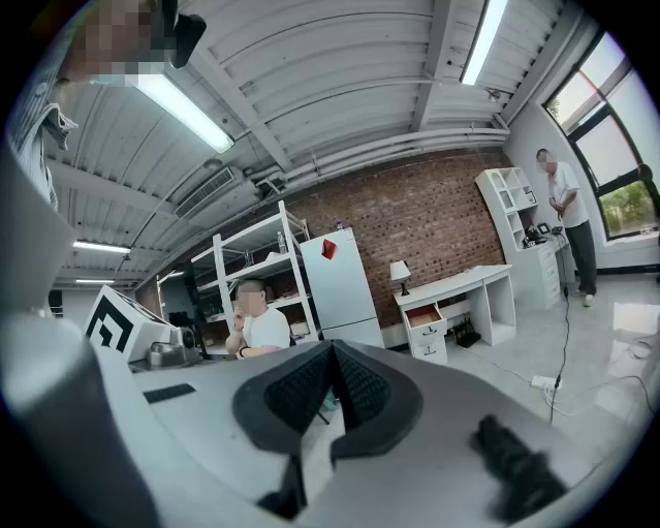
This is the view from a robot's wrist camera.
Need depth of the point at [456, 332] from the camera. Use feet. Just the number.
5.2
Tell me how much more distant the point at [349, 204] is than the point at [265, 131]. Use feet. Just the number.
2.3
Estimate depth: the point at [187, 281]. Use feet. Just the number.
4.6
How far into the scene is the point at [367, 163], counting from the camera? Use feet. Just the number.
6.2
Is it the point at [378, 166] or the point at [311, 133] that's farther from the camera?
point at [378, 166]
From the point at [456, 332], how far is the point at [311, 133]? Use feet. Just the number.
10.5
